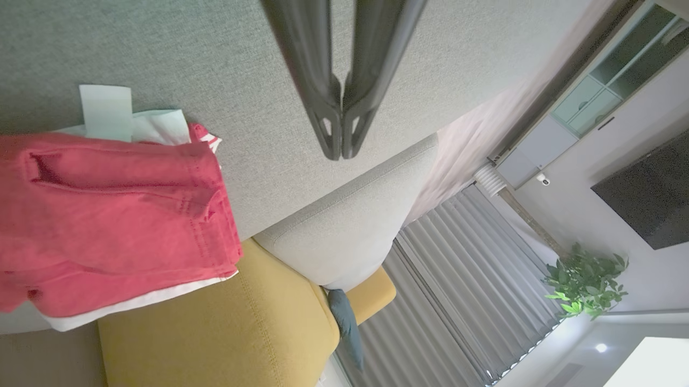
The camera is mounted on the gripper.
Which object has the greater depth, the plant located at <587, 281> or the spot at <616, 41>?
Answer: plant located at <587, 281>
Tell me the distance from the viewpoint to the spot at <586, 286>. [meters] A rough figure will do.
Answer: 2.7
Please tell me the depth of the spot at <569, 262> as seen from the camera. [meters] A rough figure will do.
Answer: 2.9
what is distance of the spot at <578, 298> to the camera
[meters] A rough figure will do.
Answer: 2.7
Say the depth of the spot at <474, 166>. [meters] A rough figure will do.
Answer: 3.1
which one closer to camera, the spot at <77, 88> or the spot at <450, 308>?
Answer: spot at <77, 88>
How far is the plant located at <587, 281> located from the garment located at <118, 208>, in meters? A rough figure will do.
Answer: 3.8
